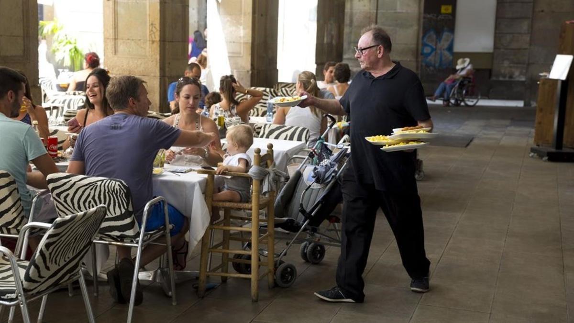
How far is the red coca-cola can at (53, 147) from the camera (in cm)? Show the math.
Endpoints: (52, 136), (52, 157)
True span ≈ 14.2 cm
Span in the image = 157 − 136 = 21 px
Focal length ≈ 750 px
Distance = focal length × true span ÷ span in the image = 750 × 14.2 ÷ 21 = 507.1 cm
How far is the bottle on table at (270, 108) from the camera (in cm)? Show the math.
Endpoints: (270, 97), (269, 123)
True span ≈ 29.2 cm
Span in the image = √((270 − 269)² + (123 − 97)²) = 26 px
Distance = focal length × true span ÷ span in the image = 750 × 29.2 ÷ 26 = 842.3 cm
